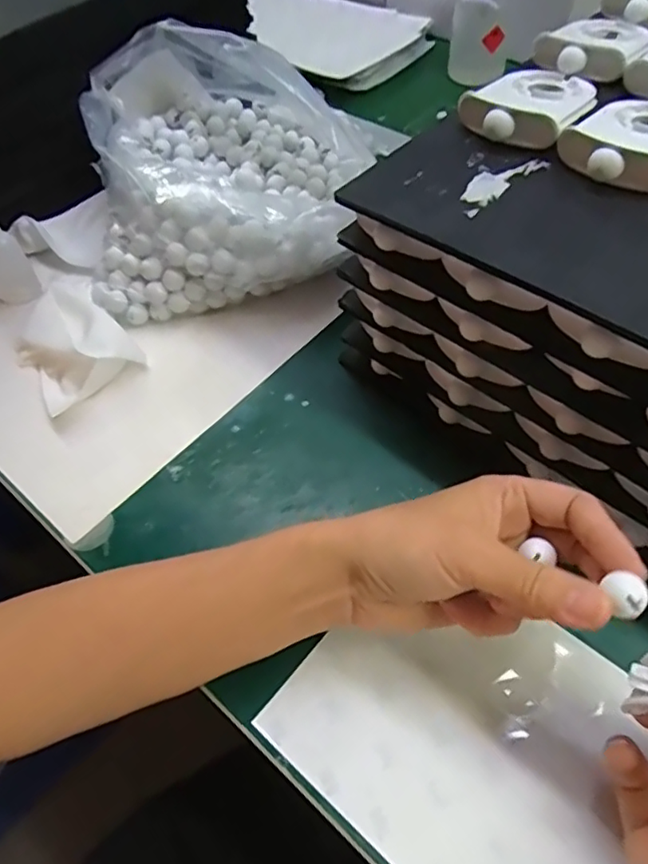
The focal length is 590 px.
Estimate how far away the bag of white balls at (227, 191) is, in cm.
45.4
